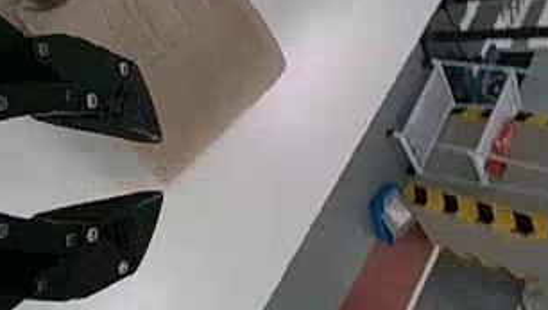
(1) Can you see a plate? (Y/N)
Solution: N.
(2) hey which is further back, the spot at 287,31 or the spot at 470,2
Solution: The spot at 470,2.
